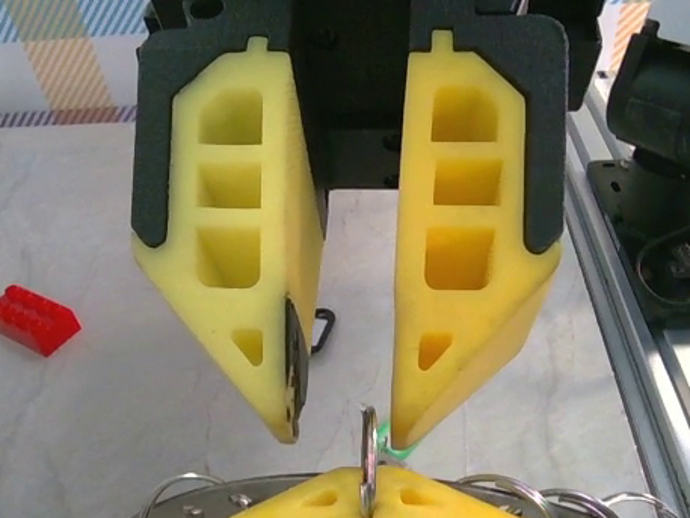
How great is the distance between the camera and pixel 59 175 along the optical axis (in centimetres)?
61.4

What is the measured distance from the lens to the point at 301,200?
0.358 ft

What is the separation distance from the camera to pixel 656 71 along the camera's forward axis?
357 mm

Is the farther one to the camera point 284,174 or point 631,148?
point 631,148

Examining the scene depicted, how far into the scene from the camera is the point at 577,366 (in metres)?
0.36

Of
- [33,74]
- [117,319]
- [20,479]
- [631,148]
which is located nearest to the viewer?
[20,479]

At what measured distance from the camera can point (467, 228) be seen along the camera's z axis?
0.304ft

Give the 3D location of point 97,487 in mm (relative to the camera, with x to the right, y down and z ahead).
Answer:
(-137, 127, 327)

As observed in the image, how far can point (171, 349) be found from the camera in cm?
40.5

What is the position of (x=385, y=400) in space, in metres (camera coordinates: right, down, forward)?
(0.025, 0.085, 0.353)

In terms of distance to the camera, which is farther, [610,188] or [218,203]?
[610,188]

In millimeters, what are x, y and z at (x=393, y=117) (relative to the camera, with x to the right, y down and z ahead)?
(12, -34, 142)

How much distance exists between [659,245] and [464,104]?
0.36 meters

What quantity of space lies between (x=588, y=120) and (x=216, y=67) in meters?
0.58

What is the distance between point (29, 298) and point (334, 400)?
23.8 cm

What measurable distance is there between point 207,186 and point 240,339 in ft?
0.09

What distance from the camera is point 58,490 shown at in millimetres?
328

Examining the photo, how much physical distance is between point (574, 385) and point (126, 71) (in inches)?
25.62

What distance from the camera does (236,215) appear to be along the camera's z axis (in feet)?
0.32

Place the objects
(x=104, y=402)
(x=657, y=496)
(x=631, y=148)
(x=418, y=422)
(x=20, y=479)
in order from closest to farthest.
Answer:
1. (x=418, y=422)
2. (x=657, y=496)
3. (x=20, y=479)
4. (x=104, y=402)
5. (x=631, y=148)

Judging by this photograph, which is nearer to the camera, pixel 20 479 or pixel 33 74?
pixel 20 479

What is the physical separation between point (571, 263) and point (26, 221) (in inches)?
18.81

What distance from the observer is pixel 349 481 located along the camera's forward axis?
8.4 cm
